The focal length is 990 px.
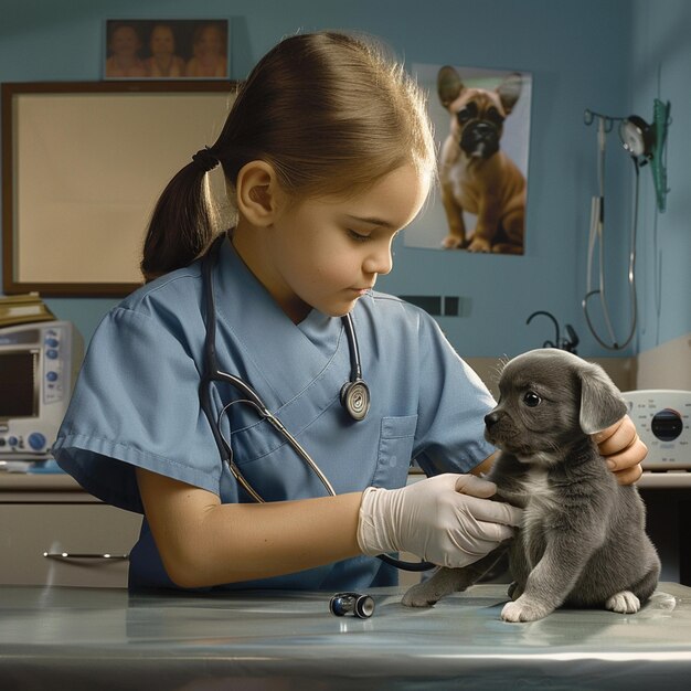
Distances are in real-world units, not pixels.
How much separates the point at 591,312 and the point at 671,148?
53cm

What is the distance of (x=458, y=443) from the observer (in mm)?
1179

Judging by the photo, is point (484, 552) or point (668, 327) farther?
point (668, 327)

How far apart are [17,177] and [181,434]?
2.20 metres

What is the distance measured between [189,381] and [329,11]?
2.18m

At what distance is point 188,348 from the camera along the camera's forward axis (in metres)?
1.02

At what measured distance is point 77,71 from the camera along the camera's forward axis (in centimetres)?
291

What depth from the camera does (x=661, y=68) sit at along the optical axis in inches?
100

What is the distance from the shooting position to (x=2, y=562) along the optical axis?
7.03 feet

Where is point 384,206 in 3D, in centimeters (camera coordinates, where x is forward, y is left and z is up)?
(99, -4, 14)

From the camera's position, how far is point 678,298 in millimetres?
2352

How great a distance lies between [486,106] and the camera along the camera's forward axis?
2822 millimetres

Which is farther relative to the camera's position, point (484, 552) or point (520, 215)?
point (520, 215)

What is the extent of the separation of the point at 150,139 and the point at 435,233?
877 millimetres

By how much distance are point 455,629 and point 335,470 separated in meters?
0.42

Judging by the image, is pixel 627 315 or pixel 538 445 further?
pixel 627 315

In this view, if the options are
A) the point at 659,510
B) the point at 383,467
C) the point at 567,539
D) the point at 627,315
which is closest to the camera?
the point at 567,539

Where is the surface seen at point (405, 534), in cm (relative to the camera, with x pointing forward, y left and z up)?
(92, -6, -18)

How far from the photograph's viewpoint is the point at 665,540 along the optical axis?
2.23 meters

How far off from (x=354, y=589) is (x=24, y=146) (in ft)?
7.28

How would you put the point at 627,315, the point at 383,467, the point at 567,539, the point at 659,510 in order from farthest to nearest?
the point at 627,315
the point at 659,510
the point at 383,467
the point at 567,539

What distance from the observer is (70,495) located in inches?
83.7

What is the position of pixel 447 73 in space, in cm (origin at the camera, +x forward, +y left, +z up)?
(285, -29, 78)
